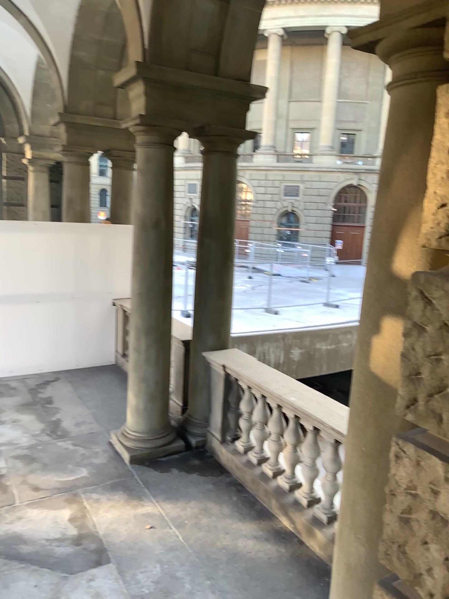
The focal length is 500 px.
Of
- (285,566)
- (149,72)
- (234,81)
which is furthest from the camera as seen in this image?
(234,81)

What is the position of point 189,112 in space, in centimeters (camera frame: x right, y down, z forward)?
(-30, -161, 443)

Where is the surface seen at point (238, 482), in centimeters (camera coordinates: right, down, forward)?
(13, 165, 435)

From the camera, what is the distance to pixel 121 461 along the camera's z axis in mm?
4609

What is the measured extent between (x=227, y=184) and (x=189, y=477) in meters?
2.72

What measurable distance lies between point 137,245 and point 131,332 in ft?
2.70

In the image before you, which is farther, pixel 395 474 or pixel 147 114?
pixel 147 114

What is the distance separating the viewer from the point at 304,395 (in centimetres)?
382

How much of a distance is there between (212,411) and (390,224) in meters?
3.34

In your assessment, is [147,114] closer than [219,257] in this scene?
Yes

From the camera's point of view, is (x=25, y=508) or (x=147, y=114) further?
(x=147, y=114)

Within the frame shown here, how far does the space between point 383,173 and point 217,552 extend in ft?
9.27

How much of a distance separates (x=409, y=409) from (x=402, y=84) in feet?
4.05

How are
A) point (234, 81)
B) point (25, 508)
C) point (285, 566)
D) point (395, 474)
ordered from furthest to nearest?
1. point (234, 81)
2. point (25, 508)
3. point (285, 566)
4. point (395, 474)

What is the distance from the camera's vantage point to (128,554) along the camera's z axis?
3.44 m

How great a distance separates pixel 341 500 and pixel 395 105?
172cm

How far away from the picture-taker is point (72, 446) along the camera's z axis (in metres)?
4.81

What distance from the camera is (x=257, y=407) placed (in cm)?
432

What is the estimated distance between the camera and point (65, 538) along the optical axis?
3.55 metres

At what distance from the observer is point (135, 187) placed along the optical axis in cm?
446

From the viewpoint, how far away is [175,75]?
4.23 metres

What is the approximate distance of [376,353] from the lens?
2035mm

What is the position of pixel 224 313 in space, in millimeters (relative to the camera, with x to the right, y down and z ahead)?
(9, 206, 4973)
